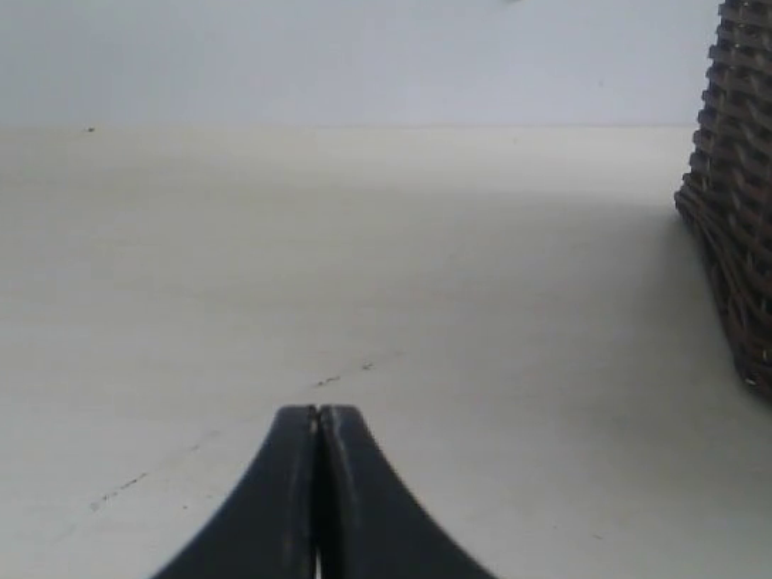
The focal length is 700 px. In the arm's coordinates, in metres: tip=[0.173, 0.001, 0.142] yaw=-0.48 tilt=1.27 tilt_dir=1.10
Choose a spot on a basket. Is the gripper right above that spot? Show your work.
Basket: pixel (723, 199)
Spot straight below the gripper: below the picture
Offset right in the picture ~ 0.260 m
Offset up in the picture ~ 0.318 m
Picture right, in the arm's axes = (cos(yaw), sin(yaw)) = (cos(-0.48), sin(-0.48)) = (0.887, -0.462)
Picture up, in the arm's axes = (-sin(yaw), cos(yaw)) = (0.462, 0.887)
Move = offset right * picture right + offset up * picture up = 0.260 * (0.887, -0.462) + 0.318 * (0.462, 0.887) = (0.378, 0.162) m
Target = tip + move = (0.173, 0.001) + (0.378, 0.162) = (0.551, 0.163) m
Distance to move = sqrt(0.378**2 + 0.162**2) = 0.411 m
Lined up (within 0.02 m)? 0.411 >= 0.02, so no
